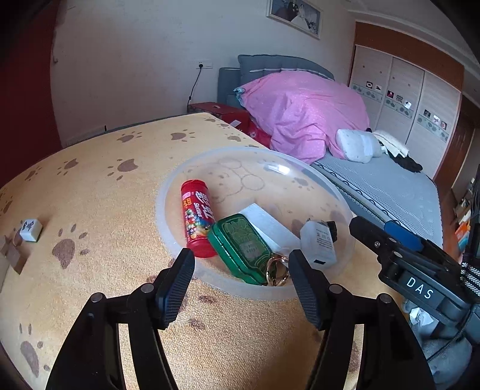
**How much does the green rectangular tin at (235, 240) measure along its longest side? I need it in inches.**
2.5

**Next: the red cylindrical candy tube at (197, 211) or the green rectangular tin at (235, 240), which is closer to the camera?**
green rectangular tin

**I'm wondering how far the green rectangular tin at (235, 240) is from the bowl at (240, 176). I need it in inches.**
5.8

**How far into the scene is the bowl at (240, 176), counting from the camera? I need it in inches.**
10.9

